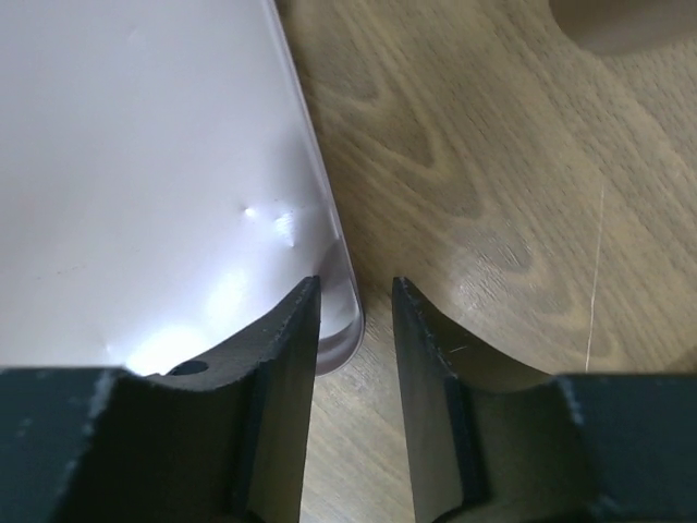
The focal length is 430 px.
**Tell me the distance between the camera and the surface at (82, 355). (Unit: millimetres) No need to be exact.**
152 mm

**Depth estimate for the surface at (309, 449), please. (Unit: millimetres) No need to be exact.**
161 mm

**Estimate depth: the surface at (215, 326). (Unit: millimetres) No need to be exact.**
146 mm

**Are the camera and the surface at (257, 276) more than 91 mm apart? (Y/N)**
Y

**Estimate the true distance between the surface at (73, 132) and the surface at (309, 449). (Unit: millimetres) No need to be exact.**
137 mm

**Give me the range from the camera to the surface at (417, 382). (Unit: millimetres) No need to be exact.**
94 mm

